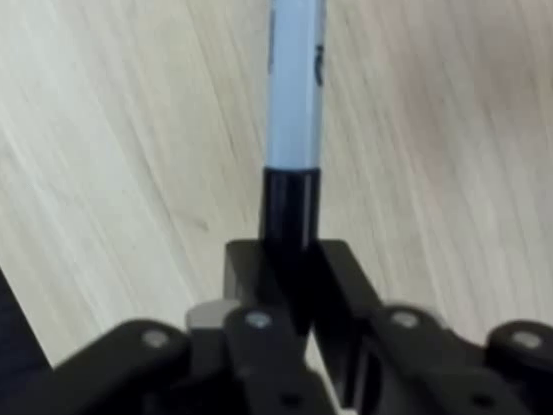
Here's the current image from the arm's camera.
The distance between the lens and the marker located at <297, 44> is 0.162 meters.
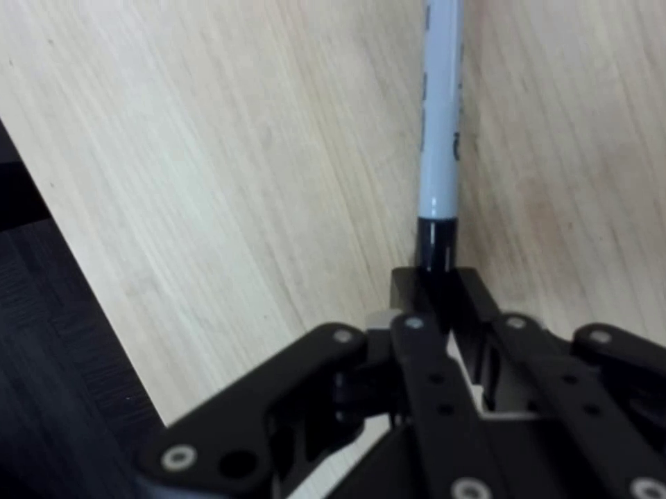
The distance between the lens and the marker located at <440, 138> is 0.155 meters.
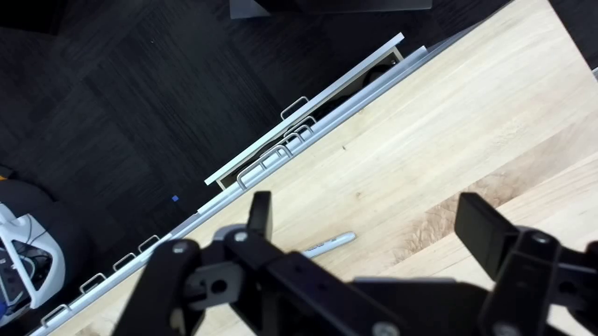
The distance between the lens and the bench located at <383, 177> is 0.433 meters.
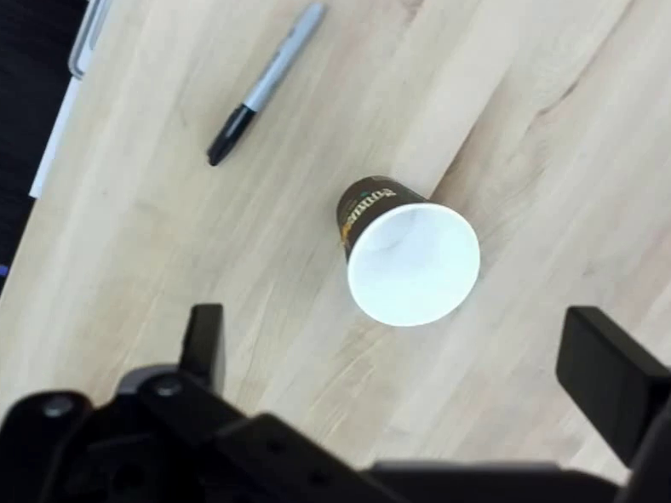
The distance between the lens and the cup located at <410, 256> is 0.491 meters.
